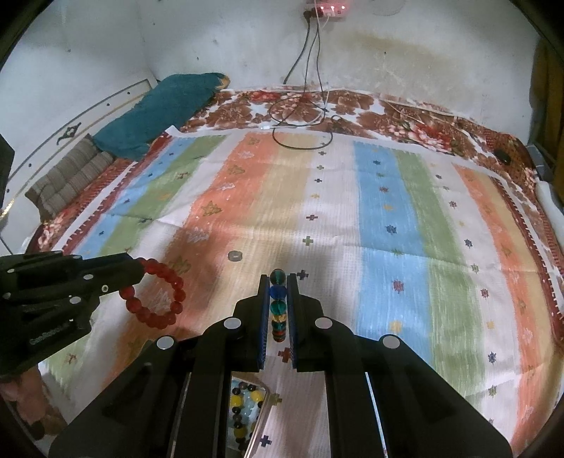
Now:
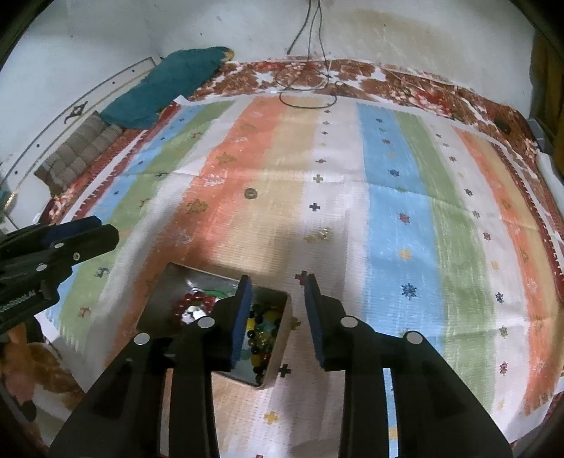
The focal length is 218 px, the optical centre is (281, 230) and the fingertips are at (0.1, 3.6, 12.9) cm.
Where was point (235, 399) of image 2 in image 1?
out of view
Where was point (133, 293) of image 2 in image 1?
[116, 351]
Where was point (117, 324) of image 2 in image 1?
[102, 377]
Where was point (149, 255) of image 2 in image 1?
[130, 316]
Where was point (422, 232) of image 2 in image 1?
[416, 301]
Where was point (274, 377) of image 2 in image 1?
[255, 446]
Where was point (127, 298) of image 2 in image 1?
[111, 355]
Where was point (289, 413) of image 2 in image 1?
out of view
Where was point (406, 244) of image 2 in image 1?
[398, 315]
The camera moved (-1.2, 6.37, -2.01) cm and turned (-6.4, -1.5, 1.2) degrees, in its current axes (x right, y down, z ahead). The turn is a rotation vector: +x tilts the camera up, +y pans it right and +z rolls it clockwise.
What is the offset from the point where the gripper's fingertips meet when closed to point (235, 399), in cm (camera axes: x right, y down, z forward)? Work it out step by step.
Same point in image 1: out of view, so can't triangulate
Depth by eye ≈ 17.1 cm
Right of the camera ≈ -4.8 cm
Down from the camera ≈ 17.5 cm
From the fingertips = (right, down, depth) − fingertips = (-4.8, 17.5, 17.1) − (0.1, 3.6, 12.9) = (-4.9, 13.9, 4.2) cm
If I closed now, would that point be between the fingertips? no
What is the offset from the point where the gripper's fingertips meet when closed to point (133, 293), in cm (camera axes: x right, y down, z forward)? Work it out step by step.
Same point in image 1: (116, 351)
Lens distortion: too large to triangulate
Depth by eye ≈ 24.7 cm
Right of the camera ≈ -21.1 cm
Down from the camera ≈ 8.9 cm
From the fingertips = (right, down, depth) − fingertips = (-21.1, 8.9, 24.7) − (0.1, 3.6, 12.9) = (-21.2, 5.3, 11.8) cm
If I closed now, would that point be between the fingertips? no
